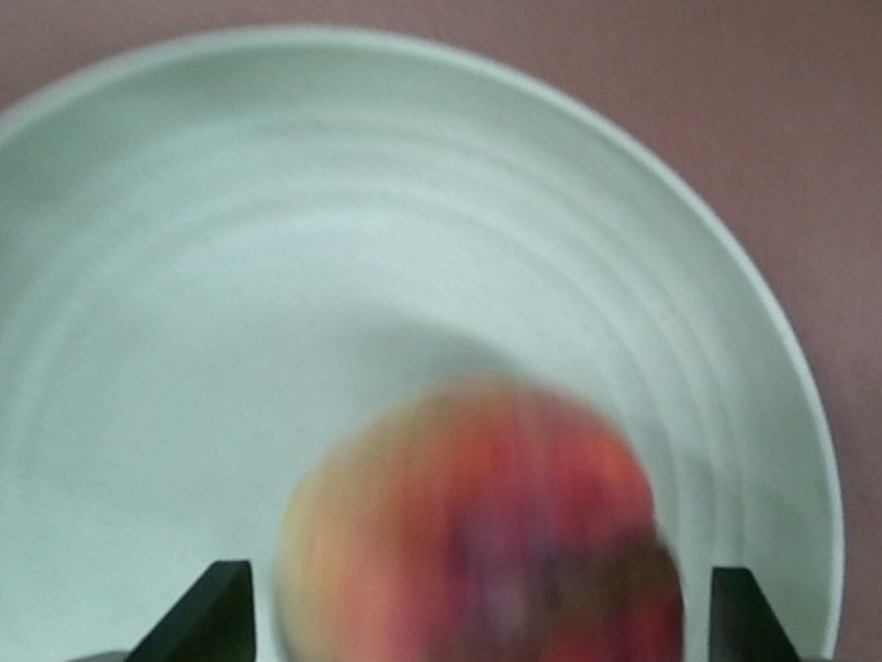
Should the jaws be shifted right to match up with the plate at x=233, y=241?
No
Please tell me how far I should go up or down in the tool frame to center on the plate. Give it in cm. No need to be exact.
7cm up
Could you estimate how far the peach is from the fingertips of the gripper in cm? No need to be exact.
About 3cm
